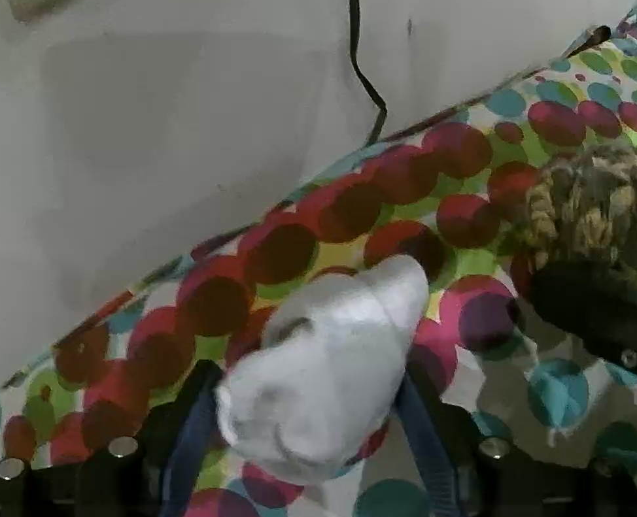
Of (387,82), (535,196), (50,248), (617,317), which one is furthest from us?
(387,82)

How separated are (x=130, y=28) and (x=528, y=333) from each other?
0.157 meters

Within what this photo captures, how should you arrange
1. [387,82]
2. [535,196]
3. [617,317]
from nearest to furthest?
[617,317], [535,196], [387,82]

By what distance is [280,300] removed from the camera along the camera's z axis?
0.147 metres

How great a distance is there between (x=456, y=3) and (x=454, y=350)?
0.443 ft

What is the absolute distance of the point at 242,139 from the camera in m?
0.138

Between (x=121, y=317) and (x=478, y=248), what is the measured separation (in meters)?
0.148

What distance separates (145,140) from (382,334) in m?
0.093

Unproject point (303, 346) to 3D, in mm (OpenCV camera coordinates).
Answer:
(-3, 21, 94)

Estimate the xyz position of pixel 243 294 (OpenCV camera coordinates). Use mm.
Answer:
(-29, 14, 151)

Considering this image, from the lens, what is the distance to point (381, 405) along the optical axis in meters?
0.099

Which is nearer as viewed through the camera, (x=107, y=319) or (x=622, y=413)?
(x=622, y=413)

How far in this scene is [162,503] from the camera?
0.200 feet

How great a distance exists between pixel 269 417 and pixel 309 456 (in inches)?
0.55

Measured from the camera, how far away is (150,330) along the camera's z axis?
15.1 centimetres

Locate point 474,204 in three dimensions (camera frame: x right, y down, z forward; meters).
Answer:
(0.063, -0.022, 0.152)

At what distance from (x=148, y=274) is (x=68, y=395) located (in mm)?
66

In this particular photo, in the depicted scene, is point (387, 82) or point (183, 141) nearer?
point (183, 141)

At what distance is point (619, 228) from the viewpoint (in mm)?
78

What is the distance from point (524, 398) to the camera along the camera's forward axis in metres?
0.116

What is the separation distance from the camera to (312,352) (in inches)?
3.68

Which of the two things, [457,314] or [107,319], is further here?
[107,319]

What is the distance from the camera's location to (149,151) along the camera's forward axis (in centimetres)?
12.0
